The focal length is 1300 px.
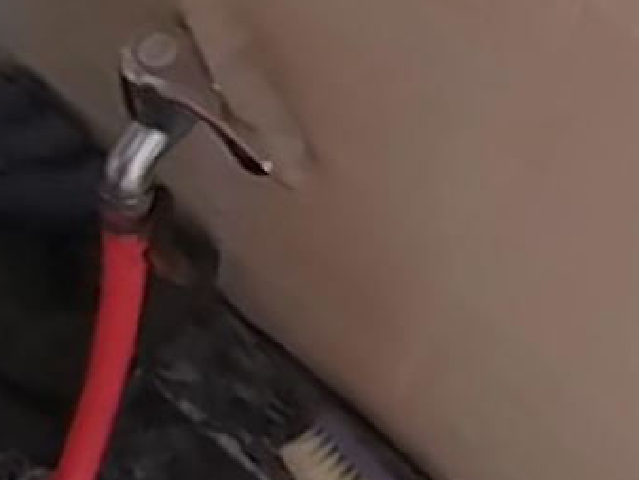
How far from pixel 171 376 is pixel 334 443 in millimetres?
94

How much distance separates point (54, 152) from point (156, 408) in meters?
0.229

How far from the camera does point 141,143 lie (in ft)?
1.555

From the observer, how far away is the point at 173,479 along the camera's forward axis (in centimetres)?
80.9

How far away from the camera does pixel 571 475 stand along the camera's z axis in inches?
26.61

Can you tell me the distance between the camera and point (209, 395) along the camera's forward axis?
0.696 meters

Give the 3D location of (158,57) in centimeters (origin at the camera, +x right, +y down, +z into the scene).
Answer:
(-5.5, -6.3, 44.3)

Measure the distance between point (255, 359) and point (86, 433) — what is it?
0.441ft

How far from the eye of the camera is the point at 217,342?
705mm

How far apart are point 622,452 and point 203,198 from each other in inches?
9.83

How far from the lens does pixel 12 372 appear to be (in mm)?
617

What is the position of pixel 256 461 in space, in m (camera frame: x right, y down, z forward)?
(-0.033, 0.115, 0.680)

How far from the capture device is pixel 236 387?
69.8cm

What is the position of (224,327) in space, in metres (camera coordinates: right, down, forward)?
(-0.052, 0.047, 0.708)

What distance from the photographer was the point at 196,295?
62.8cm

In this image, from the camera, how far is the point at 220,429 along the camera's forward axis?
690 mm
